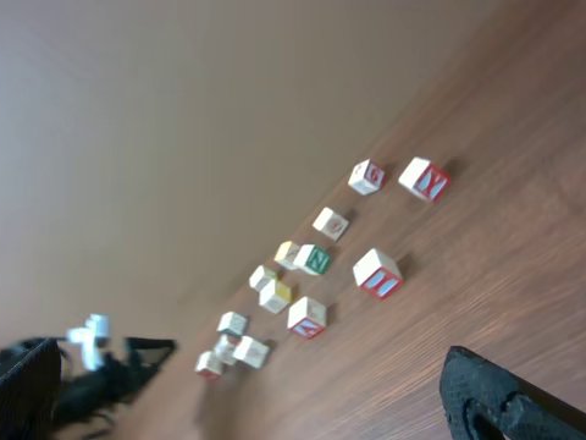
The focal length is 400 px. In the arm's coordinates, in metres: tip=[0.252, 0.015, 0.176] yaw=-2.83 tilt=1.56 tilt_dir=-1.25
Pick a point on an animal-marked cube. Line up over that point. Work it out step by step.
Animal-marked cube: pixel (375, 269)
Spot straight below the gripper: below the image
Gap right in the image ≈ -0.035 m
Gap up in the image ≈ 0.231 m
Image right, in the arm's axes = (cos(yaw), sin(yaw)) = (cos(-2.83), sin(-2.83)) = (-0.952, -0.307)
Image up, in the arm's axes = (-sin(yaw), cos(yaw)) = (0.307, -0.952)
Move = gap right × image right + gap up × image up = -0.035 × (-0.952, -0.307) + 0.231 × (0.307, -0.952) = (0.104, -0.209) m
New position = tip + move = (0.252, 0.015) + (0.104, -0.209) = (0.356, -0.194) m
Length of the move = √(0.104² + (-0.209)²) = 0.233 m
Lined up before moving (within 0.02 m)? 0.233 ≥ 0.02, so no
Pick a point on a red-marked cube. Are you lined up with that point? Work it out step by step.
Red-marked cube: pixel (308, 311)
Spot straight below the gripper: below the image
Gap right in the image ≈ -0.129 m
Gap up in the image ≈ 0.273 m
Image right, in the arm's axes = (cos(yaw), sin(yaw)) = (cos(-2.83), sin(-2.83)) = (-0.952, -0.307)
Image up, in the arm's axes = (-sin(yaw), cos(yaw)) = (0.307, -0.952)
Move = gap right × image right + gap up × image up = -0.129 × (-0.952, -0.307) + 0.273 × (0.307, -0.952) = (0.207, -0.220) m
New position = tip + move = (0.252, 0.015) + (0.207, -0.220) = (0.459, -0.205) m
Length of the move = √(0.207² + (-0.220)²) = 0.302 m
Lined up (within 0.02 m)? 0.302 ≥ 0.02, so no
